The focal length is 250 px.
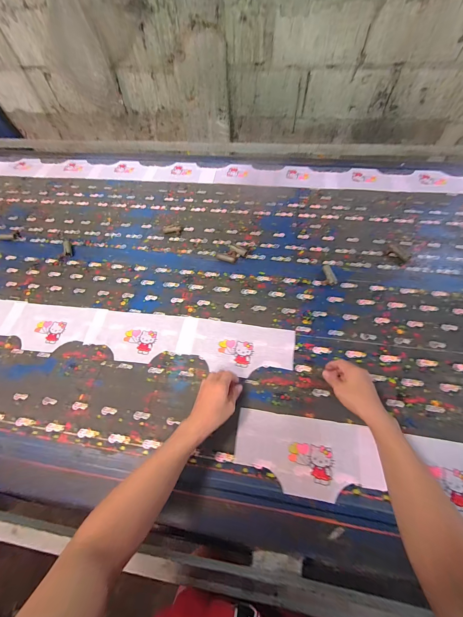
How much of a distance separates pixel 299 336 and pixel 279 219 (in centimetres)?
43.5

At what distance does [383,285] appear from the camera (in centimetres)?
68.6

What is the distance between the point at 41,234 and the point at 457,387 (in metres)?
1.288

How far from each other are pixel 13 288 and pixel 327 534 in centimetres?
101.3

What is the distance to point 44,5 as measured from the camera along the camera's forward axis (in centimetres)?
117.5

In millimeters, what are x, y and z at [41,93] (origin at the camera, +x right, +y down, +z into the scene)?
(-1136, -1283, 1510)

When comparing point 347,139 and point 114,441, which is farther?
point 347,139

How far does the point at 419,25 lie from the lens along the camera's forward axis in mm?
1026

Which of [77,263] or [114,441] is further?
[77,263]

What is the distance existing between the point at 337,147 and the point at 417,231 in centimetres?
48.8

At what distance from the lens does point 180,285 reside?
2.411 ft

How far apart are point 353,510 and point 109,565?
0.394 meters

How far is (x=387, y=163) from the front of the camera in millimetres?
980

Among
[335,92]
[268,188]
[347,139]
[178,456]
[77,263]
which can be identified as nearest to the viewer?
[178,456]

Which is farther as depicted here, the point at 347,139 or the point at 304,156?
the point at 347,139

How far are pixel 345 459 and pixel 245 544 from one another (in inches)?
9.30

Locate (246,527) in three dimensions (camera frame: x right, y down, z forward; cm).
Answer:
(2.7, 39.7, 45.8)

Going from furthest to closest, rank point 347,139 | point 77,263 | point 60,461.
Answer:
point 347,139
point 77,263
point 60,461

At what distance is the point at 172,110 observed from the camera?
4.702 feet

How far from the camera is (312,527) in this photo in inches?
17.82

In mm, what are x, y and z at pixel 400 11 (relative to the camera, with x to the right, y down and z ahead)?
(670, -1178, 1005)

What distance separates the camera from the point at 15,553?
1259 millimetres

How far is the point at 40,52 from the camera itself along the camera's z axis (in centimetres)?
135.3
